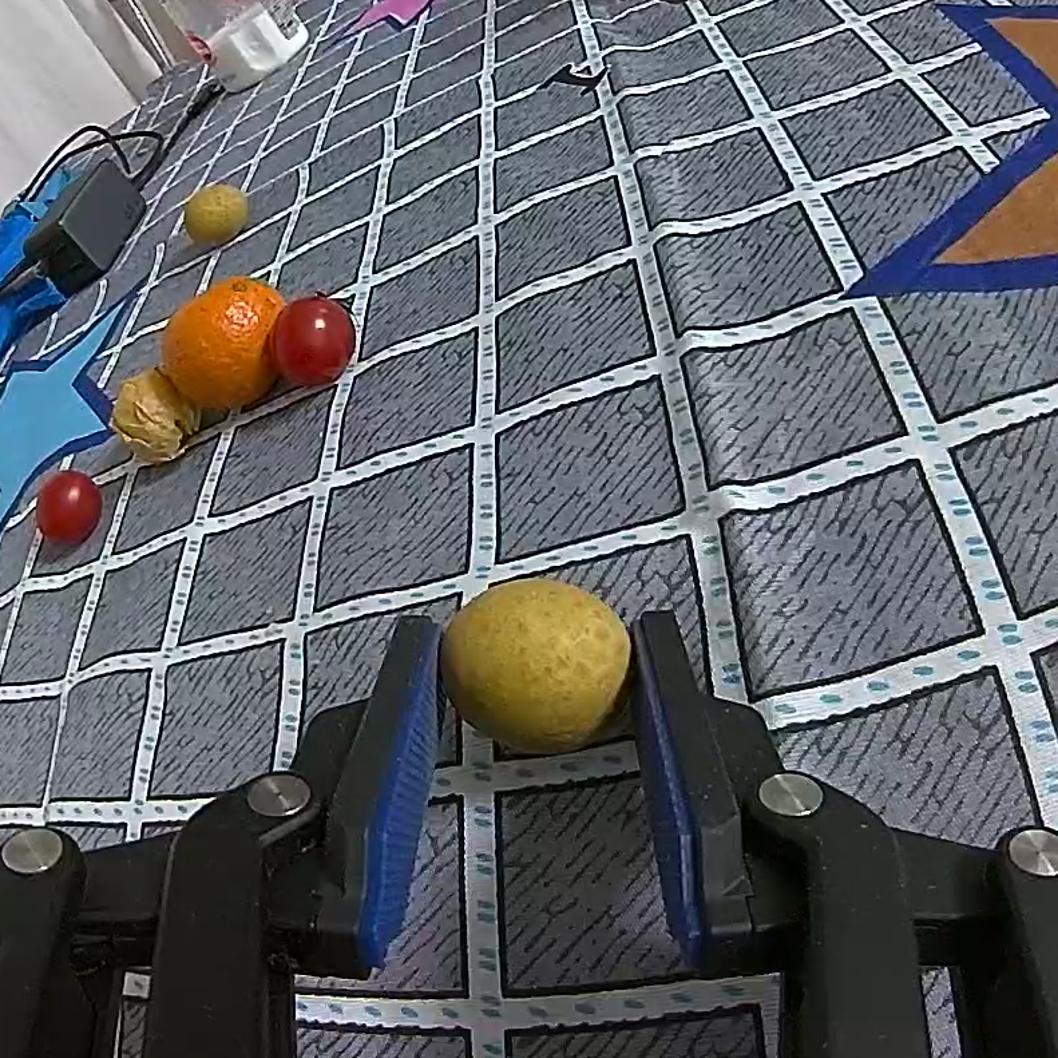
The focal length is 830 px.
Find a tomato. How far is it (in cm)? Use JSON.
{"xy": [316, 336], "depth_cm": 20.8}
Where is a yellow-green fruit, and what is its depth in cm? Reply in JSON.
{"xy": [531, 661], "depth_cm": 10.5}
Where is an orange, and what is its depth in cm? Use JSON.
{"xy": [220, 360], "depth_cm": 21.2}
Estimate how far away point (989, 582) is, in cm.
10.9
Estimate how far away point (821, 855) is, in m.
0.07
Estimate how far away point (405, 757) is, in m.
0.09
